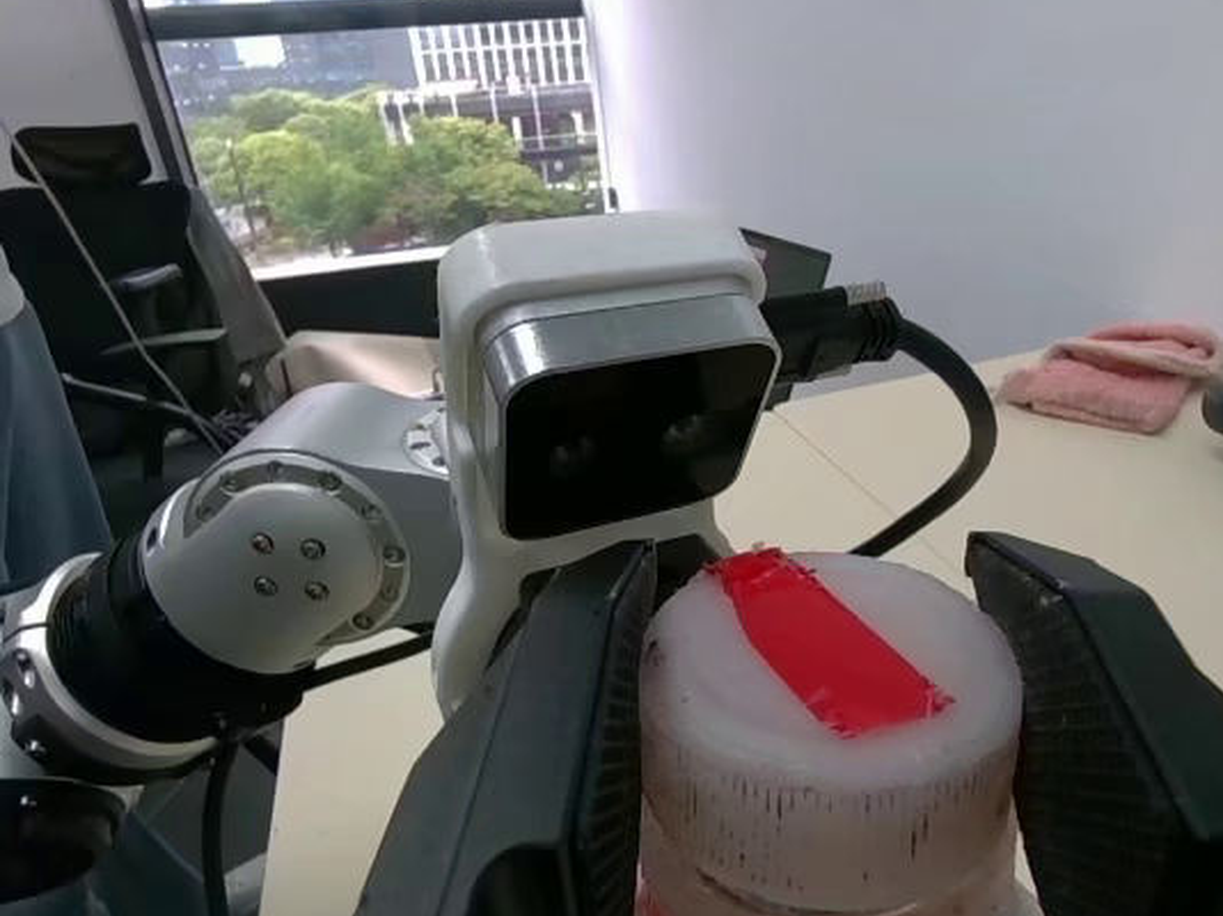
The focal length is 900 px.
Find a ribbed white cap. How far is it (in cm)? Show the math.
Position in the image: (802, 816)
Endpoints: (644, 733), (1015, 733)
Apparent span = 1015 - 644 = 371 px
Physical span ~ 3.3 cm
Distance from the camera = focal length * physical span / apparent span = 900 * 3.3 / 371 = 8.0 cm
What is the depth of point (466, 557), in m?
0.162
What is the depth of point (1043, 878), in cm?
7.8
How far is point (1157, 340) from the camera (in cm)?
82.2
